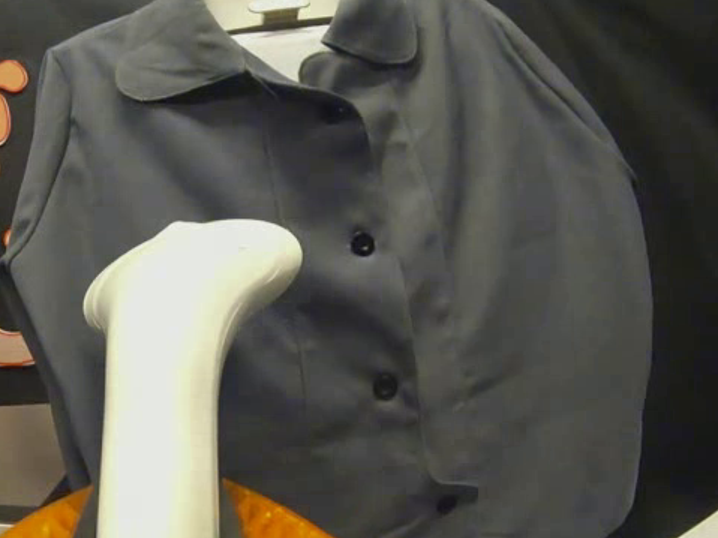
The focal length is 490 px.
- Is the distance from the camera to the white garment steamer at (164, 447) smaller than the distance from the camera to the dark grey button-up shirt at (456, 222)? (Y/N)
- Y
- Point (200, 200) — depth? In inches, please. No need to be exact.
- Its depth is about 12 inches.
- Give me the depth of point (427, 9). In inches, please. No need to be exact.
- Close to 15 inches.
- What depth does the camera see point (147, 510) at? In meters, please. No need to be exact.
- I'd estimate 0.09 meters.
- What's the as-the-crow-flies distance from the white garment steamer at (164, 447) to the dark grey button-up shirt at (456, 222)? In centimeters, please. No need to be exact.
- It's about 27 centimeters.
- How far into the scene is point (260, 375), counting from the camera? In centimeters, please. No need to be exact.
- That's 29 centimeters.
